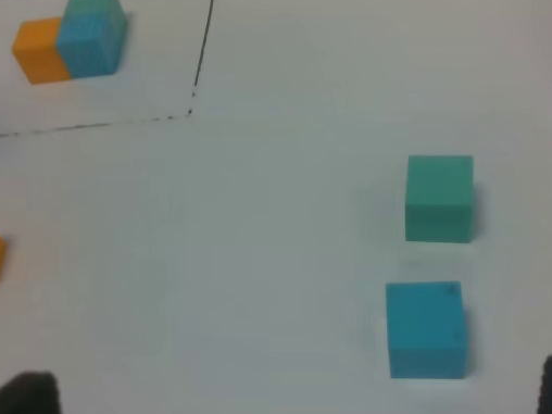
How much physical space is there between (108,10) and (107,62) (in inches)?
1.88

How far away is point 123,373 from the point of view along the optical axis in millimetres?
396

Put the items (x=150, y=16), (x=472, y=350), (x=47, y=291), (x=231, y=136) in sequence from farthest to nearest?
(x=150, y=16) > (x=231, y=136) > (x=47, y=291) > (x=472, y=350)

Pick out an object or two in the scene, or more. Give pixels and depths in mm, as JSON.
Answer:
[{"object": "teal green cube", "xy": [440, 199], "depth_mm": 395}, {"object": "blue cube", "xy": [427, 329], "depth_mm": 348}]

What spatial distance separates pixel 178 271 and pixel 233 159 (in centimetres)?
10.5

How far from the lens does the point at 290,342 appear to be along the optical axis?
39.3 centimetres

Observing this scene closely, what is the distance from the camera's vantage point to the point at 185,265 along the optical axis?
442mm

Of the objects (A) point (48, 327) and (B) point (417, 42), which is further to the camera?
(B) point (417, 42)

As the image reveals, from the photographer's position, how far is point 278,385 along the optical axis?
377 mm

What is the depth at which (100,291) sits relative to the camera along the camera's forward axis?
0.438 metres

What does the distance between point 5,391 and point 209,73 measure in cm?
48.6

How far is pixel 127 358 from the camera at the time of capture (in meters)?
0.403

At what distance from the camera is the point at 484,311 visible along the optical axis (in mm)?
388

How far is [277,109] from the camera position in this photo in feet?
1.732

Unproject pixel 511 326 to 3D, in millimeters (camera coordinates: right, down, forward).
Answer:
(134, 68, 380)

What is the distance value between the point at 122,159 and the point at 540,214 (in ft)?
1.002

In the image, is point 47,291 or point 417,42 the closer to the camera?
point 47,291

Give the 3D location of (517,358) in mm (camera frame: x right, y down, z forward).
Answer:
(134, 84, 367)
